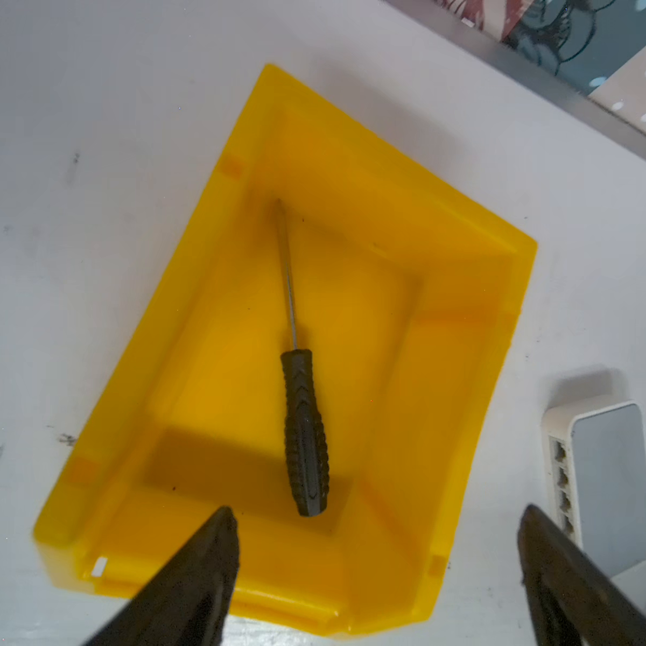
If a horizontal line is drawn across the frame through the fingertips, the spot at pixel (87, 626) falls below it.
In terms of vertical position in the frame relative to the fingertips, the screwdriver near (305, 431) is further up.
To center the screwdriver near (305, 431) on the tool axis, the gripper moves 1.2 inches to the left and 1.4 inches down.
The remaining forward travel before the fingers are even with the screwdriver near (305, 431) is 2.8 inches.
